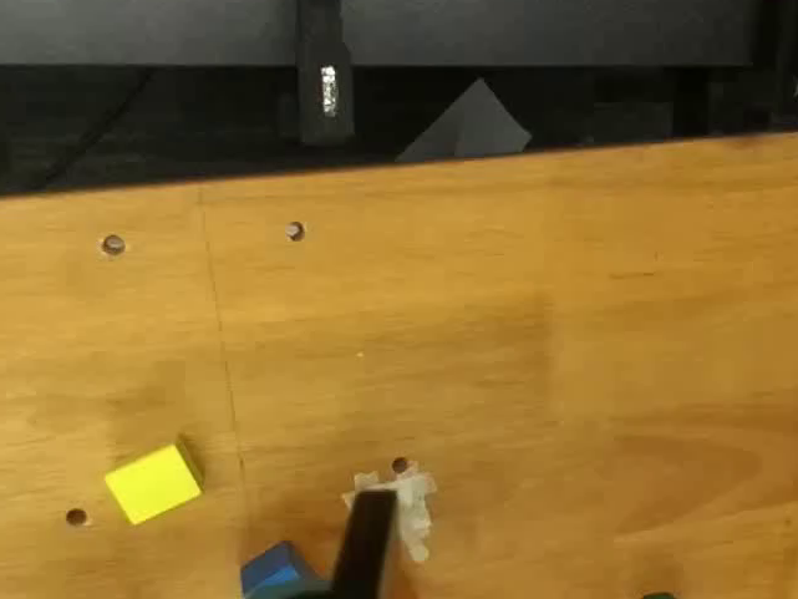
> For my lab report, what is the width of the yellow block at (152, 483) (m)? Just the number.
0.029
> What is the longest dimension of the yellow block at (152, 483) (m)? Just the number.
0.041
